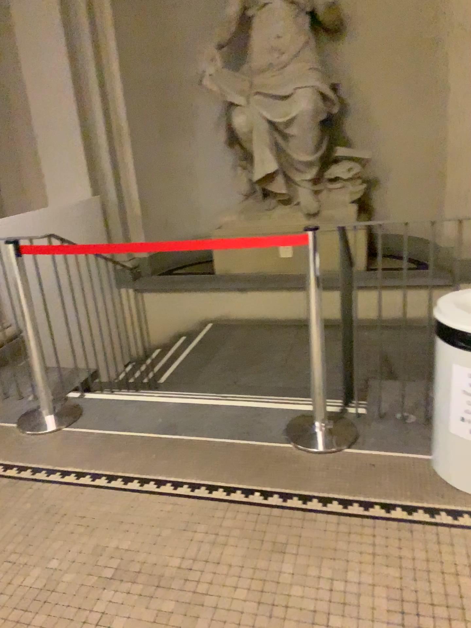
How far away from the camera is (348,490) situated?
2102 mm

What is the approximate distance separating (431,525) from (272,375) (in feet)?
8.07

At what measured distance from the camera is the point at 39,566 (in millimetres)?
1874

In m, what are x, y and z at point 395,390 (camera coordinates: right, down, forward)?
(0.86, 0.44, 2.76)

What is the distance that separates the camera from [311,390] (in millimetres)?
2496

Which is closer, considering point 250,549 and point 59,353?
point 250,549

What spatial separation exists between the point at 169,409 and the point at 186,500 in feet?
2.59

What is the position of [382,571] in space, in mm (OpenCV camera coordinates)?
(493, 880, 1719)

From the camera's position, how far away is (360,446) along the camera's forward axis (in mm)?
2404

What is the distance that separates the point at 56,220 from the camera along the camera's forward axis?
4.82m

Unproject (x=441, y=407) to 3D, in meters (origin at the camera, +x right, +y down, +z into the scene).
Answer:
(0.81, 0.39, 2.03)

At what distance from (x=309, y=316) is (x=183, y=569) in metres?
1.18

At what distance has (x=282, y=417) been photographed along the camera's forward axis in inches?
109

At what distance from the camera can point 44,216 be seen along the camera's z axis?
469cm

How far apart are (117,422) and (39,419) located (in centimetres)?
45

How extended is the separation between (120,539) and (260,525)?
0.54 meters

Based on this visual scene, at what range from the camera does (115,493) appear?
2248 mm

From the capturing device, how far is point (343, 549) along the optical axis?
1824 millimetres

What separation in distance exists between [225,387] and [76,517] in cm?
210
